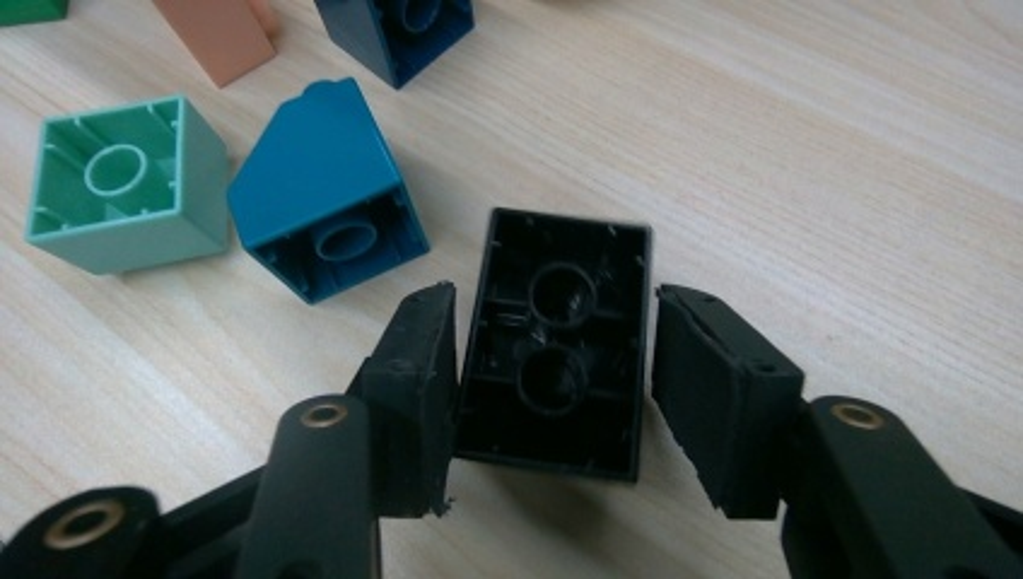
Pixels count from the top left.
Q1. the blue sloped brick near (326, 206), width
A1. The estimated width of the blue sloped brick near (326, 206) is 3.1 cm.

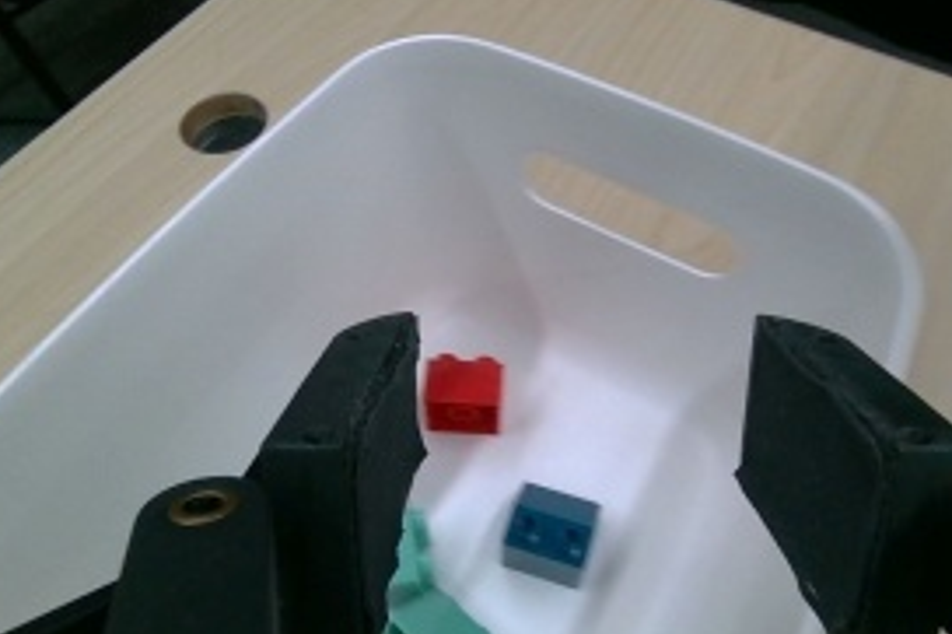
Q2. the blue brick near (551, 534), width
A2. The estimated width of the blue brick near (551, 534) is 3.2 cm.

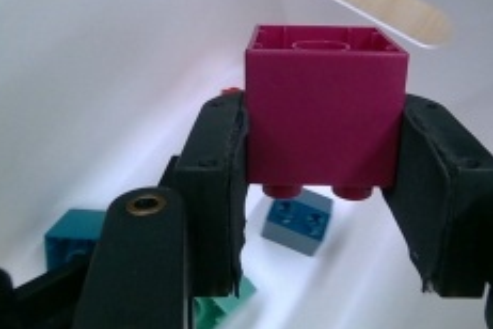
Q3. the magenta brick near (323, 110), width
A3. The estimated width of the magenta brick near (323, 110) is 2.8 cm.

